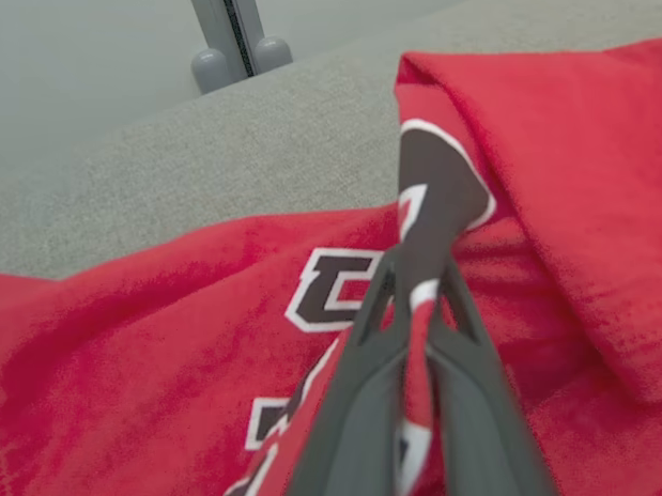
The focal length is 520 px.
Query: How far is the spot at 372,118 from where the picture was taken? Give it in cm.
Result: approximately 25.1 centimetres
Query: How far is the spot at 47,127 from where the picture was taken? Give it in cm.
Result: approximately 58.7 centimetres
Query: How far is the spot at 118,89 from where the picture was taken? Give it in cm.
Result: approximately 59.1 centimetres
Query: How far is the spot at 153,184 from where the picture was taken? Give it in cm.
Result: approximately 24.3 centimetres
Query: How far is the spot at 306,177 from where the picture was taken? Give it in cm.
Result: approximately 22.7 centimetres
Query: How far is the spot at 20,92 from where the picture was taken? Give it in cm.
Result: approximately 55.5 centimetres
